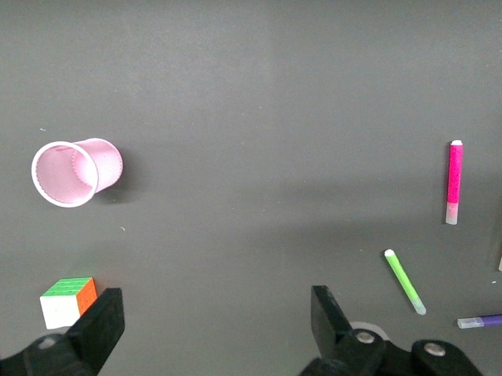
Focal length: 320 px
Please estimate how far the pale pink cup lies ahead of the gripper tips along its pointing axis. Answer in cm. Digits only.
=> 34.7
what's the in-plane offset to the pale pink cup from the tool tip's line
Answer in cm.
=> 24.9 left and 5.4 up
